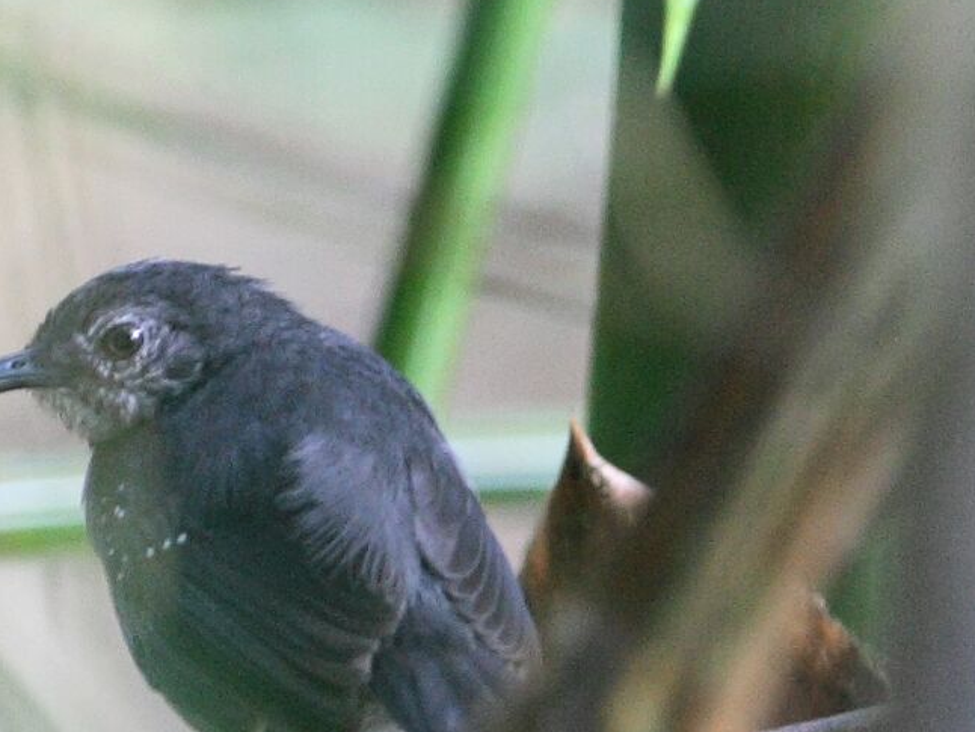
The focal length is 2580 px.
[request] For this image, determine the depth of the surface at (x=761, y=421).
[reply] 8.6 in
[request] Does the gap between the lens and the brown dry leaf at (x=598, y=535) exceed 6.1 in?
[reply] Yes
[request] I'd like the distance from the camera to the surface at (x=248, y=500).
[reply] 16.3 in
[request] What's the depth of the surface at (x=485, y=586) in this frame?
[reply] 16.3 in
